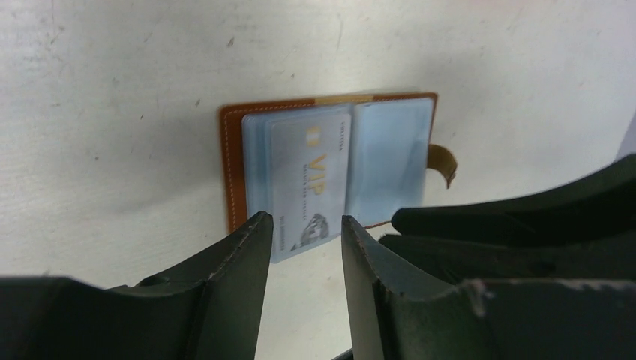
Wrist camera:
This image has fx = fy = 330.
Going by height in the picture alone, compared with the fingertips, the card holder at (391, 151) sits higher.
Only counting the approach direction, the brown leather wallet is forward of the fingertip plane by 94 millimetres.
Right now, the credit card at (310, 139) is 59 millimetres from the gripper tips.
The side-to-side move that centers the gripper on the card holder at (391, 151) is 58 millimetres right.
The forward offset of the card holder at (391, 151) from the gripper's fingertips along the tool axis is 83 millimetres.
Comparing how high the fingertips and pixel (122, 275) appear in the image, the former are higher.
